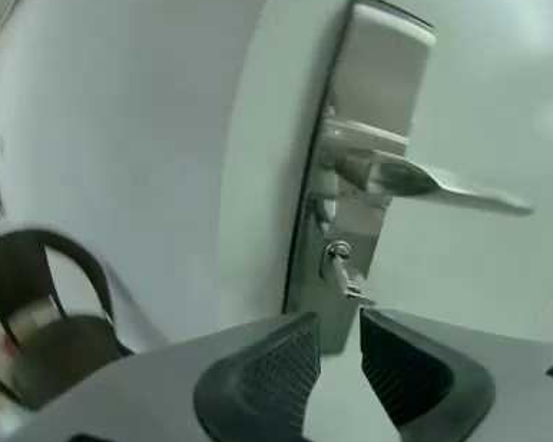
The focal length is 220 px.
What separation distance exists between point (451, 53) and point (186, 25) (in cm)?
20.8

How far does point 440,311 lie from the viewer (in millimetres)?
185

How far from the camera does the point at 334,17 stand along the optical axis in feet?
0.358

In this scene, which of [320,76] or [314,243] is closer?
[320,76]

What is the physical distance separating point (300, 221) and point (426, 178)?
0.090 metres

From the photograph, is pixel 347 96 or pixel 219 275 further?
pixel 219 275

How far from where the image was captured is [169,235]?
18.3 centimetres

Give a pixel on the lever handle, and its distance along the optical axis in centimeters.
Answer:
(441, 182), 7.9 centimeters

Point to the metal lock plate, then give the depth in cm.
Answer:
[370, 113], 12.4 cm

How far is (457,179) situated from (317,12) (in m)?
0.145

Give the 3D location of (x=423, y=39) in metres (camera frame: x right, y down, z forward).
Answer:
(0.097, -0.133, 0.100)

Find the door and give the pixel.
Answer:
[552, 59]

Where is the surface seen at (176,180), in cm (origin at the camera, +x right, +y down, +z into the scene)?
(-7.6, -2.9, 16.3)

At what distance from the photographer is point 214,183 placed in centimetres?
15.9

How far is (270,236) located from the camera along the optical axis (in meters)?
0.167

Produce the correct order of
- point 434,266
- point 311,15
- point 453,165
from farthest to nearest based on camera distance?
1. point 434,266
2. point 453,165
3. point 311,15

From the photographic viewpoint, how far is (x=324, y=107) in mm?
126

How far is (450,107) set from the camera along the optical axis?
12.1 cm

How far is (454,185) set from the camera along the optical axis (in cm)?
7.9

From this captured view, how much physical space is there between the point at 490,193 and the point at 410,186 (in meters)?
0.054
